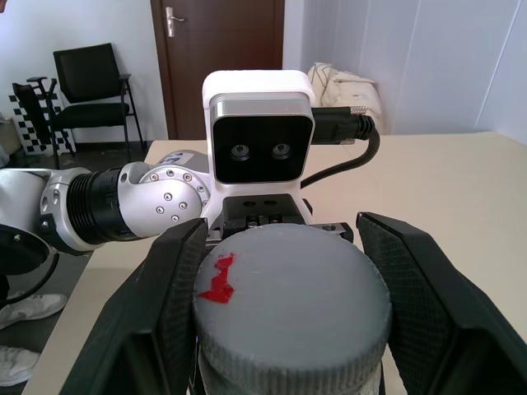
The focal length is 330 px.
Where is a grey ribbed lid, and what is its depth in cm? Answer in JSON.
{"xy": [302, 324], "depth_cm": 6.9}
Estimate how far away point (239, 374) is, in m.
0.064
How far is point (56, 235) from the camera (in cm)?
23.3
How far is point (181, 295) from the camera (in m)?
0.069
